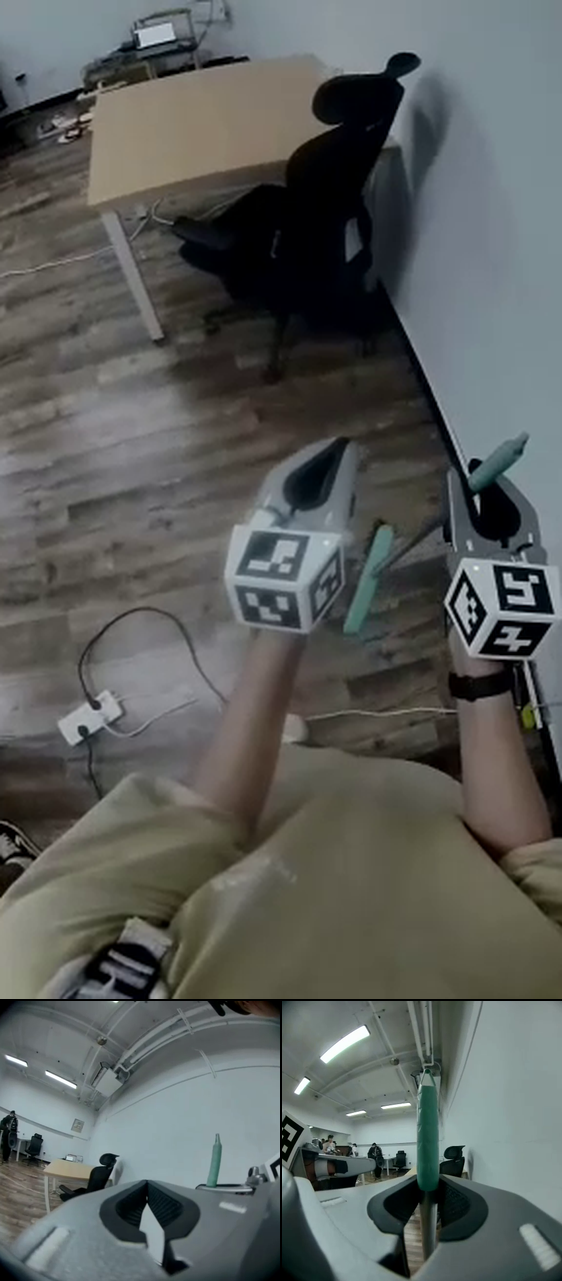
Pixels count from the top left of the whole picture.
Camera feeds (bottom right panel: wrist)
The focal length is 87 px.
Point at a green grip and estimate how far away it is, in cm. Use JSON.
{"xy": [428, 1131], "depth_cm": 8.9}
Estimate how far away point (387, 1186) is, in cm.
6.7
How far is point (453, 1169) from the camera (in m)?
1.028
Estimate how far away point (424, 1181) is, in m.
0.082
